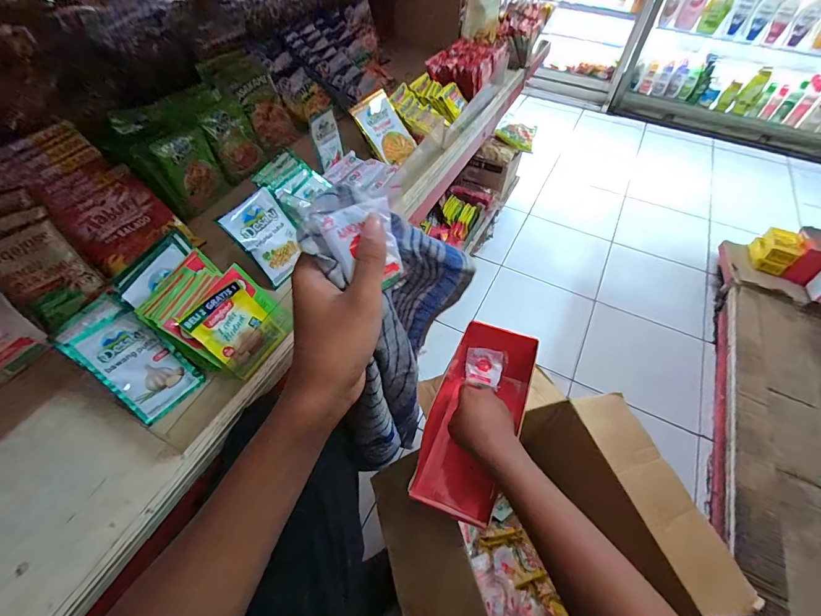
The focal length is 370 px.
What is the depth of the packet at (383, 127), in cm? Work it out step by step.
Opposite edges: (364, 98), (404, 161)
Physical size: about 12.9 cm
Apparent size = sqrt((404 - 364)^2 + (161 - 98)^2) = 75 px
Distance from the camera = focal length * physical size / apparent size = 370 * 12.9 / 75 = 63.6 cm
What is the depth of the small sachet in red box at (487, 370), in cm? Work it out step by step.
Opposite edges: (487, 348), (478, 386)
Physical size: about 6.4 cm
Apparent size = sqrt((487 - 478)^2 + (386 - 348)^2) = 39 px
Distance from the camera = focal length * physical size / apparent size = 370 * 6.4 / 39 = 60.7 cm
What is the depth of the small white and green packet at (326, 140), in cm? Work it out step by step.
Opposite edges: (319, 114), (335, 163)
Physical size: about 8.0 cm
Apparent size = sqrt((335 - 319)^2 + (163 - 114)^2) = 52 px
Distance from the camera = focal length * physical size / apparent size = 370 * 8.0 / 52 = 56.9 cm
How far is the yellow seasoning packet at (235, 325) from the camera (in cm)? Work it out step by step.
Opposite edges: (206, 296), (270, 353)
Physical size: about 9.1 cm
Apparent size = sqrt((270 - 206)^2 + (353 - 296)^2) = 86 px
Distance from the camera = focal length * physical size / apparent size = 370 * 9.1 / 86 = 39.2 cm
